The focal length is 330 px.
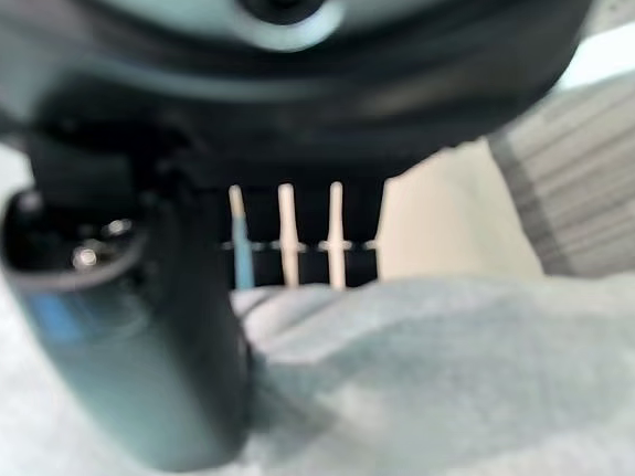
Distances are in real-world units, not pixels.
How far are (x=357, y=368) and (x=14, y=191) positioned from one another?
3.72 inches

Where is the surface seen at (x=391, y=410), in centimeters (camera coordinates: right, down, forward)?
(2.2, 5.1, 9.7)

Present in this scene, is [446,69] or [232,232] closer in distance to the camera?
[446,69]

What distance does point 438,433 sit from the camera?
0.09 m

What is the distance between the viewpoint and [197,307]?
66mm

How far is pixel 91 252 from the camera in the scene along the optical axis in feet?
0.19

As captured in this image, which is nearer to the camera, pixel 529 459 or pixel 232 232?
pixel 529 459

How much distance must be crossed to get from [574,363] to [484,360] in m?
0.03

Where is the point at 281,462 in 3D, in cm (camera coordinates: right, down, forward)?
(-1.1, 6.5, 9.4)

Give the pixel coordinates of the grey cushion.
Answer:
(437, 393)

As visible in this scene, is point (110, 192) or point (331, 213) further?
point (331, 213)

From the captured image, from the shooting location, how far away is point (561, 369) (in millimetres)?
100

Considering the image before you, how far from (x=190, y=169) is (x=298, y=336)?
6.3cm

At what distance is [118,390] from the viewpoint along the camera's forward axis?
0.07m

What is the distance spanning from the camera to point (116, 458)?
10.7cm

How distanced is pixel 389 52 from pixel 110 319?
60mm

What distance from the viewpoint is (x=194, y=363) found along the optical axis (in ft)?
0.23

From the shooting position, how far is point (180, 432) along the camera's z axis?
80 millimetres
